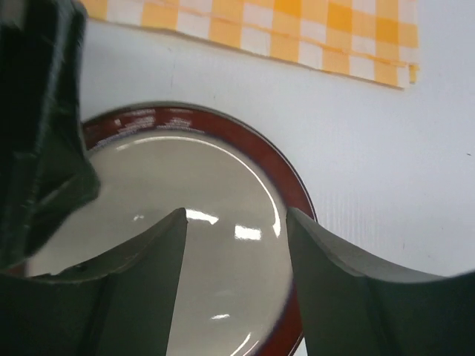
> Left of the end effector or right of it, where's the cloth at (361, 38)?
right
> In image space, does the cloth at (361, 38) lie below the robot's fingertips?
no
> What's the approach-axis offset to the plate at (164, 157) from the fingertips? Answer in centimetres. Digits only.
5.9
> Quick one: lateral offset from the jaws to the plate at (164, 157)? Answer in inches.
left: 2.0
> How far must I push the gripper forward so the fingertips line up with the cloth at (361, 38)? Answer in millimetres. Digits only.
185
